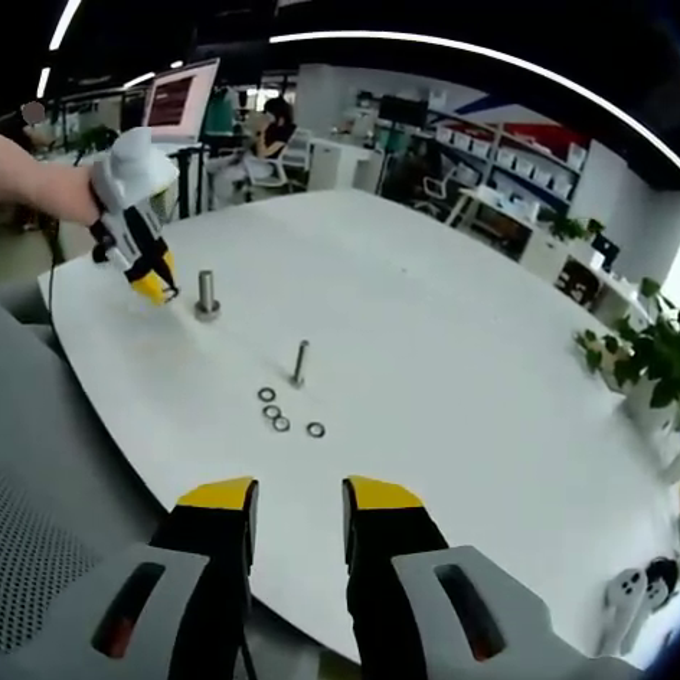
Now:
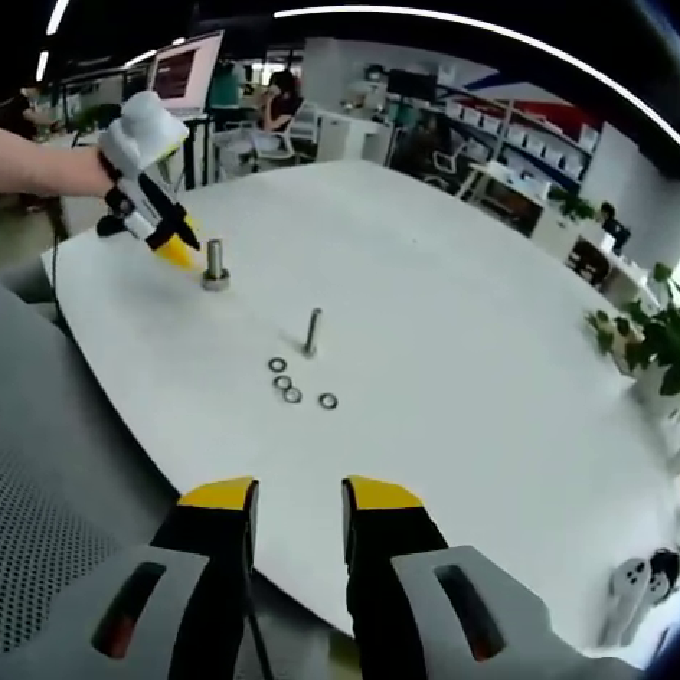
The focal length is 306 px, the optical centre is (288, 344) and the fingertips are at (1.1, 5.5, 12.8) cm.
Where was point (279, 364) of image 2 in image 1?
[268, 393]
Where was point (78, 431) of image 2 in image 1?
[72, 453]
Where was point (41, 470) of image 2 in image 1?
[36, 489]
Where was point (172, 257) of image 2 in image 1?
[146, 292]
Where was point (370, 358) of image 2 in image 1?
[358, 387]
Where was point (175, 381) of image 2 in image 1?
[167, 409]
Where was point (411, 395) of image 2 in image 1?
[398, 422]
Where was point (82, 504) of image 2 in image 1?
[75, 524]
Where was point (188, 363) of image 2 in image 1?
[179, 393]
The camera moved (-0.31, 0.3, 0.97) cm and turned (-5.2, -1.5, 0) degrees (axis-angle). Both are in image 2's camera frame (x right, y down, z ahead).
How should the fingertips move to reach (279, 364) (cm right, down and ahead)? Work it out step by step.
Same point in image 1: (268, 393)
Lens distortion: small
Corrected for the turn = (268, 393) rotated by (5.2, 1.5, 0) degrees = (276, 365)
Parallax in x = 276 - 279 = -3 px, too small to triangulate
Depth: about 31.3 cm
Right of the camera = (x - centre x) * depth / focal length = (279 - 288) * 31.3 / 306 = -0.9 cm
Down from the camera = (y - centre y) * depth / focal length = (364 - 344) * 31.3 / 306 = 2.0 cm
From the fingertips = (right, down, depth) - fingertips = (-0.9, 2.0, 31.3) - (1.1, 5.5, 12.8) = (-2.0, -3.5, 18.5) cm
Would the fingertips close on that exact spot? no
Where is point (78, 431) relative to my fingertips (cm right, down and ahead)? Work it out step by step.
Same point in image 1: (72, 453)
Lens distortion: too large to triangulate
Depth: about 22.3 cm
Right of the camera: about -19.2 cm
Down from the camera: about 8.0 cm
From the fingertips = (right, down, depth) - fingertips = (-19.2, 8.0, 22.3) - (1.1, 5.5, 12.8) = (-20.3, 2.5, 9.5) cm
Would the fingertips close on that exact spot? no
